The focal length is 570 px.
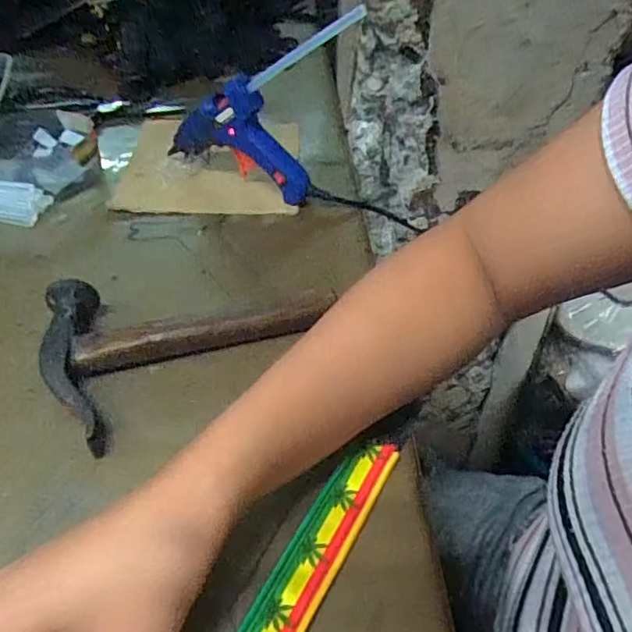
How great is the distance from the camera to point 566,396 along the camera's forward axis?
758 mm

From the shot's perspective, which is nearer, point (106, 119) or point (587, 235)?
point (587, 235)

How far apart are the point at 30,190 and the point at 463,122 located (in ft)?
1.203

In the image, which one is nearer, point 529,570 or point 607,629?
point 607,629

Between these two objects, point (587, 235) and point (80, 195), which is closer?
point (587, 235)

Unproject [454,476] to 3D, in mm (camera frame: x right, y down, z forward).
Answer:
(120, 139, 493)

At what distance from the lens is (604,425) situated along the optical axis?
19.1cm

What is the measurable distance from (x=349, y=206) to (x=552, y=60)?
7.86 inches

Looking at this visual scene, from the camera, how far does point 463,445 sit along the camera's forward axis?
79.9 centimetres

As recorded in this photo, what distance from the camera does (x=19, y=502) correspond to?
29.6 centimetres

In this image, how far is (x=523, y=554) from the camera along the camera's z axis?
333 mm

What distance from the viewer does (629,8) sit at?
439mm

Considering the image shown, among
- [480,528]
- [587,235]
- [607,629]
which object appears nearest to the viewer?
[607,629]

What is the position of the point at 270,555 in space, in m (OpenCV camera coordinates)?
(-0.022, 0.115, 0.274)

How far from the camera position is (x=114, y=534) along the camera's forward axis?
8.12 inches

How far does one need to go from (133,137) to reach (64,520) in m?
0.408

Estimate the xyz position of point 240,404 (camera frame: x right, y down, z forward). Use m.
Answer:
(-0.033, 0.039, 0.249)

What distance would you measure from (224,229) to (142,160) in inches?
5.32

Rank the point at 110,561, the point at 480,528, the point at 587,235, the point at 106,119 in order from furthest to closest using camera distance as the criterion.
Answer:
the point at 106,119 > the point at 480,528 > the point at 587,235 > the point at 110,561

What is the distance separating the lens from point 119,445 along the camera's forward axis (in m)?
0.317

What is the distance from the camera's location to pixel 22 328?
38.5cm

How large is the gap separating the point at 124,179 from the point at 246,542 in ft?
1.195

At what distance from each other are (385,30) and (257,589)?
0.414 m
